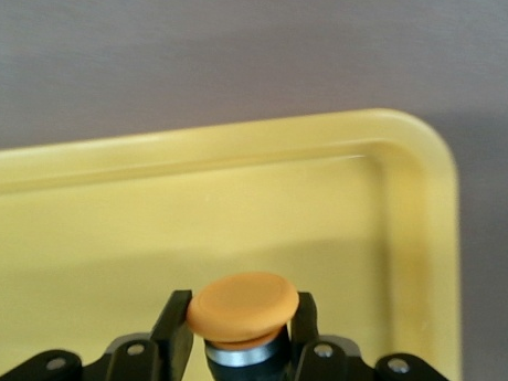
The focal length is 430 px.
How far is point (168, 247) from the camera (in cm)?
21.7
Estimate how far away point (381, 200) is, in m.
0.218
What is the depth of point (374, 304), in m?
0.229
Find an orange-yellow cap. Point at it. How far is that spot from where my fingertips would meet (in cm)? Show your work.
Where the fingertips would meet: pixel (244, 318), depth: about 16.4 cm
Orange-yellow cap: pixel (241, 310), depth: about 13.6 cm
Forward = object depth - fingertip depth = 13.6 - 16.4 = -2.8 cm
Right of the fingertips: about 0.1 cm
Down from the fingertips: about -1.3 cm
Total distance = sqrt(forward^2 + right^2 + down^2) = sqrt((-2.8)^2 + 0.1^2 + (-1.3)^2) = 3.1 cm
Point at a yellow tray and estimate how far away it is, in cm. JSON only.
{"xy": [54, 246], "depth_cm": 21.3}
